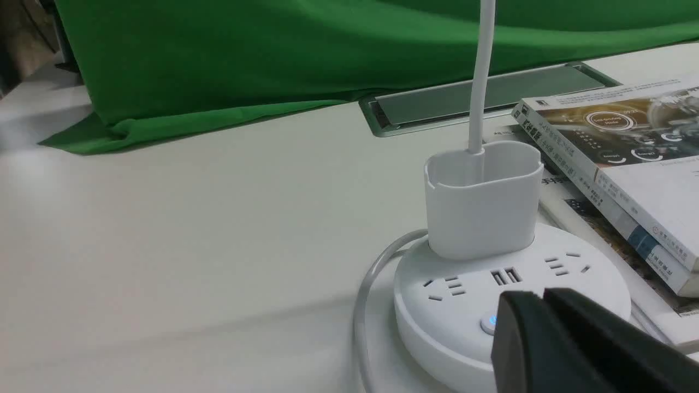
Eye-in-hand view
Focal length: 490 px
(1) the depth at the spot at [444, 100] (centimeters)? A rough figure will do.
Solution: 55 centimeters
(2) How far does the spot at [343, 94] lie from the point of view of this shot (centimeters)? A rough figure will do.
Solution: 61 centimeters
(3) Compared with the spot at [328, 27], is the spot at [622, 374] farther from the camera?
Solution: No
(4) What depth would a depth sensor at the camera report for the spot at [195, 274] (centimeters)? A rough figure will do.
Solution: 37 centimeters
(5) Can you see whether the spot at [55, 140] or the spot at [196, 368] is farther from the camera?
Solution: The spot at [55, 140]
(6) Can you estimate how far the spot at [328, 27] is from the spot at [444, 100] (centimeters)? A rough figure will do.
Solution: 16 centimeters
